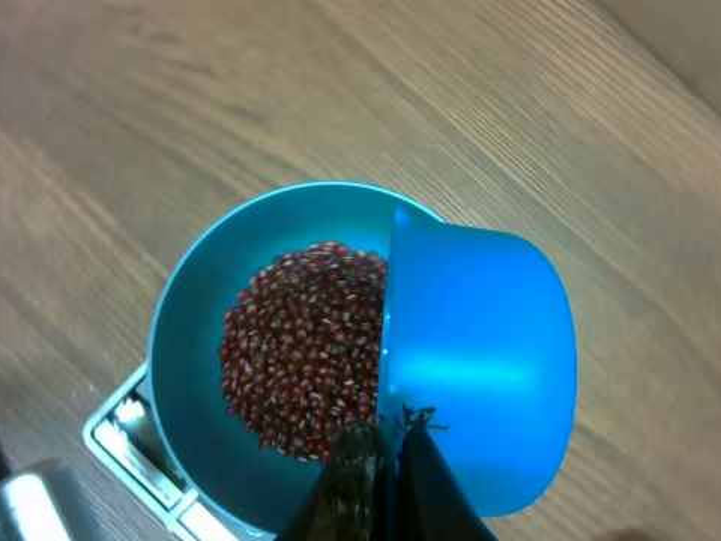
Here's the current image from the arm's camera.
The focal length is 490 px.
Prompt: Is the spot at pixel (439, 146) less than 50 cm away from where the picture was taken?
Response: yep

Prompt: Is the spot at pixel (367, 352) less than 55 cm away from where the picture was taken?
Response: yep

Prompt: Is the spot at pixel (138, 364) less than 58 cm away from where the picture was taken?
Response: yep

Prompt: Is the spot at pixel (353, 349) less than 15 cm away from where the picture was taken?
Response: nope

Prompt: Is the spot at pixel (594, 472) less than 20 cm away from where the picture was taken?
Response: nope

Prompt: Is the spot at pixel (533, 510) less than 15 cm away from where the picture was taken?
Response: nope

